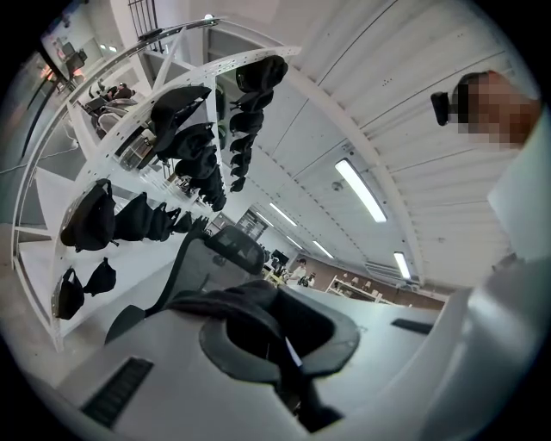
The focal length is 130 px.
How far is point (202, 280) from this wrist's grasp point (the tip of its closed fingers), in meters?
0.689

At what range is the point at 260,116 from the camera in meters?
0.697

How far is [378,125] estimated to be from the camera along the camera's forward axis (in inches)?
42.08

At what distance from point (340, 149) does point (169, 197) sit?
84.97 inches

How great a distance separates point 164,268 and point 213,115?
1.914m

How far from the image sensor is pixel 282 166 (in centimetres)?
305.8

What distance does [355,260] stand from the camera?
15.129 feet

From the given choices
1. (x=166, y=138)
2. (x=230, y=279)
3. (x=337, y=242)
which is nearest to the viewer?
(x=166, y=138)

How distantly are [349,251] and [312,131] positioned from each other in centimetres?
431.5

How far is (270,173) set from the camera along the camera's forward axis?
362.2 centimetres

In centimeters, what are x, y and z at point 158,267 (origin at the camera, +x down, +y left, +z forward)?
(58.3, 143.6, 124.0)

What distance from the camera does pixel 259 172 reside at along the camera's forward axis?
3968 mm

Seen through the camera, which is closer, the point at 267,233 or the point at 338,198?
the point at 338,198

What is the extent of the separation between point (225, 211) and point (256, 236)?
178.3cm

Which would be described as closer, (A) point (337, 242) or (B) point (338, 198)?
(B) point (338, 198)

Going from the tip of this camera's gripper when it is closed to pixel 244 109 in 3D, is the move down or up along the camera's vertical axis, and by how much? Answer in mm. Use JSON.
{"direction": "up", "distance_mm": 628}

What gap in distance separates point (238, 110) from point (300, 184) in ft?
9.038

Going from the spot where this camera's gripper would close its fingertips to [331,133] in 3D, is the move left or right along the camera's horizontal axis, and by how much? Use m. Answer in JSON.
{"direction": "right", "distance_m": 0.809}

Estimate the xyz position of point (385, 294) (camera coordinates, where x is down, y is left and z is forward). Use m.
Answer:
(2.372, -3.542, 3.087)

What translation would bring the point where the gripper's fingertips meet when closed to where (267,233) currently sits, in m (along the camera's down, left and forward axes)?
(0.576, 0.361, 5.916)

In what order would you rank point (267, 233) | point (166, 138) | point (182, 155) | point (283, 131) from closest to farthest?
point (166, 138)
point (182, 155)
point (283, 131)
point (267, 233)

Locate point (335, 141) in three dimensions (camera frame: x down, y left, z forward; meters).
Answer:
(-1.176, -0.901, 1.662)

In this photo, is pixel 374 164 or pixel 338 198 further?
pixel 338 198

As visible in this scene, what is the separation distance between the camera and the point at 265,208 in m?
5.749

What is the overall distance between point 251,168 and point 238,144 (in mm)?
3353

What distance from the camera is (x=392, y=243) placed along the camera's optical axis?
8.094 feet

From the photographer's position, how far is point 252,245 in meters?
0.761
